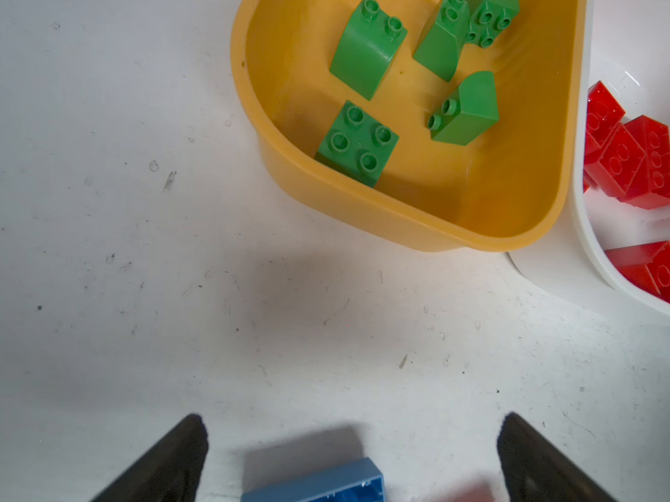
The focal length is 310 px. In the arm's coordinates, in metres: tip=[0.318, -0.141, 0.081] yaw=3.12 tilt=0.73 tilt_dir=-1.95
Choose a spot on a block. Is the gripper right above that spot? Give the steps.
Block: at (374, 34)
Spot straight below the gripper: (306, 385)
Offset right in the image: about 0.028 m
Offset up in the image: about 0.183 m
Image right, in the arm's axes = (cos(yaw), sin(yaw)) = (cos(3.12), sin(3.12)) = (-1.000, 0.022)
Image up, in the arm's axes = (-sin(yaw), cos(yaw)) = (-0.022, -1.000)
Move = offset right * image right + offset up * image up = 0.028 * (-1.000, 0.022) + 0.183 * (-0.022, -1.000) = (-0.032, -0.182) m
Target = tip + move = (0.318, -0.141) + (-0.032, -0.182) = (0.286, -0.323) m
Distance to move = sqrt((-0.032)^2 + (-0.182)^2) = 0.185 m
Lined up (within 0.02 m)? 0.185 >= 0.02, so no
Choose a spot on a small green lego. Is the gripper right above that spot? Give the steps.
Small green lego: at (468, 113)
Spot straight below the gripper: (306, 385)
Offset right in the image: about 0.087 m
Offset up in the image: about 0.145 m
Image right, in the arm's axes = (cos(yaw), sin(yaw)) = (cos(3.12), sin(3.12)) = (-1.000, 0.022)
Image up, in the arm's axes = (-sin(yaw), cos(yaw)) = (-0.022, -1.000)
Move = offset right * image right + offset up * image up = 0.087 * (-1.000, 0.022) + 0.145 * (-0.022, -1.000) = (-0.090, -0.143) m
Target = tip + move = (0.318, -0.141) + (-0.090, -0.143) = (0.228, -0.284) m
Distance to move = sqrt((-0.090)^2 + (-0.143)^2) = 0.169 m
Lined up (within 0.02 m)? 0.169 >= 0.02, so no
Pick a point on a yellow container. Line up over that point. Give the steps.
Yellow container: at (480, 196)
Spot straight below the gripper: (306, 385)
Offset right in the image: about 0.108 m
Offset up in the image: about 0.105 m
Image right, in the arm's axes = (cos(yaw), sin(yaw)) = (cos(3.12), sin(3.12)) = (-1.000, 0.022)
Image up, in the arm's axes = (-sin(yaw), cos(yaw)) = (-0.022, -1.000)
Move = offset right * image right + offset up * image up = 0.108 * (-1.000, 0.022) + 0.105 * (-0.022, -1.000) = (-0.110, -0.103) m
Target = tip + move = (0.318, -0.141) + (-0.110, -0.103) = (0.208, -0.244) m
Distance to move = sqrt((-0.110)^2 + (-0.103)^2) = 0.151 m
Lined up before the move (within 0.02 m)? 0.151 >= 0.02, so no
